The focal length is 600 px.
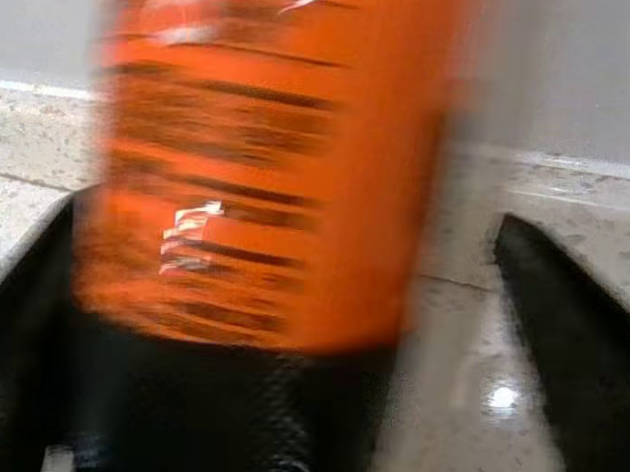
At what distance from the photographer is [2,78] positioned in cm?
25.0

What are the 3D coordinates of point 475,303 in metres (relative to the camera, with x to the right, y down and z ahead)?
(0.047, 0.020, 0.184)

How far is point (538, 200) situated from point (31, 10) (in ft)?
0.635

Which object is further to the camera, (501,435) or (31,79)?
(31,79)

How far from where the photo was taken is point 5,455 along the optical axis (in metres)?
0.068

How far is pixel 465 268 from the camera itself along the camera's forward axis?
18.4 centimetres

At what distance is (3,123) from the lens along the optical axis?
248mm

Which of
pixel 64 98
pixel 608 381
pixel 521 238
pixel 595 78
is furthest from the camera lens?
pixel 64 98

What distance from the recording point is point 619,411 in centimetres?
8.6

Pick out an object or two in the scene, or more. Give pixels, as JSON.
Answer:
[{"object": "orange-labelled bottle", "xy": [264, 131]}]

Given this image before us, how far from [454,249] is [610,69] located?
0.063m

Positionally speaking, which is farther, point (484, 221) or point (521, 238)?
point (484, 221)

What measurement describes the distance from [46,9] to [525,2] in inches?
6.63

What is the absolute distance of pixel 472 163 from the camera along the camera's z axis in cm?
18.5

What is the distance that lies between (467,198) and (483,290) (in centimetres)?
2.9

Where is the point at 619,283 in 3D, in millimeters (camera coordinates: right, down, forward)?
(84, 13, 175)

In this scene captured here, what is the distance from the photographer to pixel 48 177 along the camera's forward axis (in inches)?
10.18

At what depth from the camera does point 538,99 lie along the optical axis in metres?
0.168
